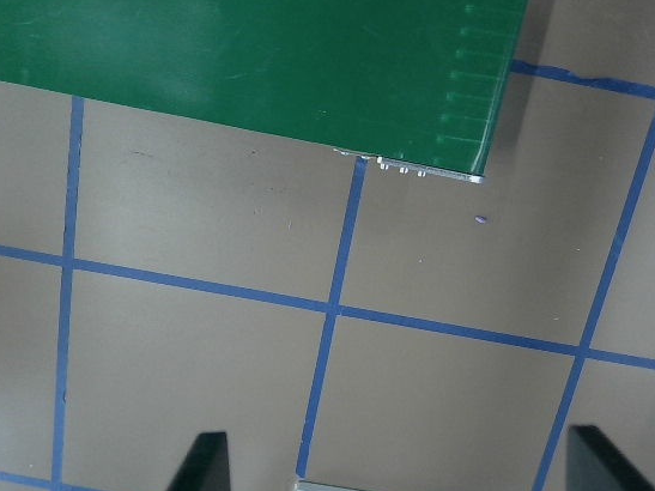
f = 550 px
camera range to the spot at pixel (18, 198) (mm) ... 504
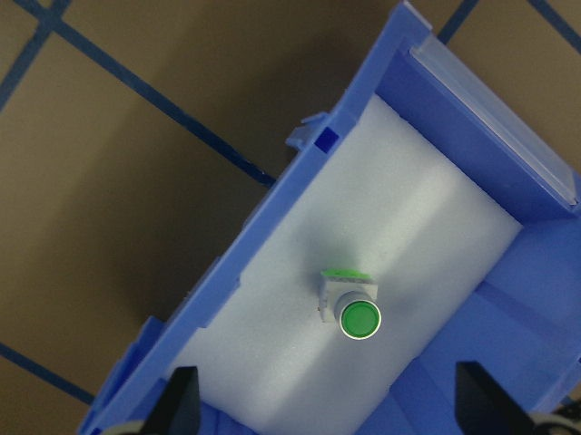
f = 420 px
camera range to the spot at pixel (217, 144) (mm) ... 328
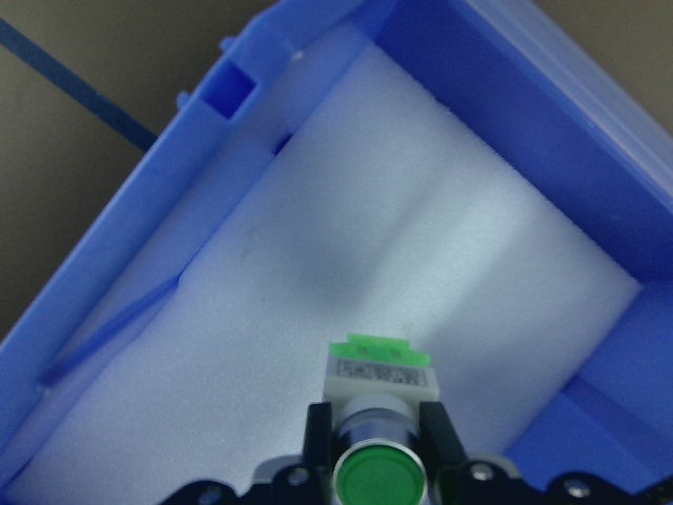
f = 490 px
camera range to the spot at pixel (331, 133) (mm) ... 243
